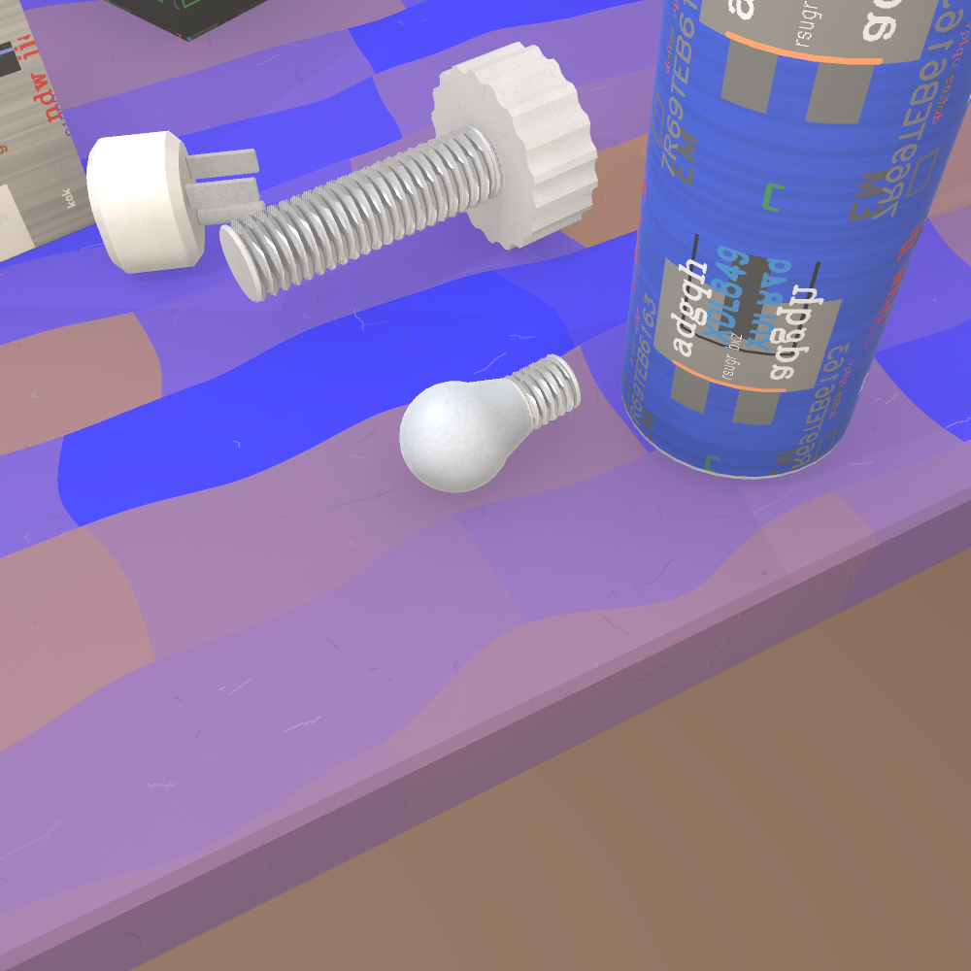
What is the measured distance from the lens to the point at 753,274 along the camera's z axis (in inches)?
7.26

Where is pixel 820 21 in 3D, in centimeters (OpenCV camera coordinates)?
(4.8, -6.6, 14.8)

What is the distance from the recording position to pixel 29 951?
17.5 centimetres

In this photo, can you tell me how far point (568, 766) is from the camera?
2.780ft

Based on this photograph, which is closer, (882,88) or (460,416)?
(882,88)

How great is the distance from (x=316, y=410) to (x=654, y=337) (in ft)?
0.276

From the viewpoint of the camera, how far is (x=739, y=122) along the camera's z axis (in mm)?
165

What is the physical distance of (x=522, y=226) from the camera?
0.874 ft

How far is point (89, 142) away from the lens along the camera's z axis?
32.0 centimetres

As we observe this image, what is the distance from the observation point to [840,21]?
147 millimetres

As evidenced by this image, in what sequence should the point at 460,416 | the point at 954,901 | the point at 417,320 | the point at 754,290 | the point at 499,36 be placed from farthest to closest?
the point at 954,901 > the point at 499,36 > the point at 417,320 > the point at 460,416 > the point at 754,290

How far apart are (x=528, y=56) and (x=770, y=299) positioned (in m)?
0.108

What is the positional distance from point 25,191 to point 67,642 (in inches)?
5.24

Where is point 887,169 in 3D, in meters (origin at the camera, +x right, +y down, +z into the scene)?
(0.064, -0.051, 0.167)

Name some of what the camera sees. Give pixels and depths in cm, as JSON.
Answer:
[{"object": "charger", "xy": [164, 198], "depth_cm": 25.7}, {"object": "bolt", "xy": [483, 158], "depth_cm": 25.8}]

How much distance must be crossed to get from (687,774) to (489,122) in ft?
2.256

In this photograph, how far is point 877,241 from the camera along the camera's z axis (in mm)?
179

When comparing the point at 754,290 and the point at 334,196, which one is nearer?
the point at 754,290
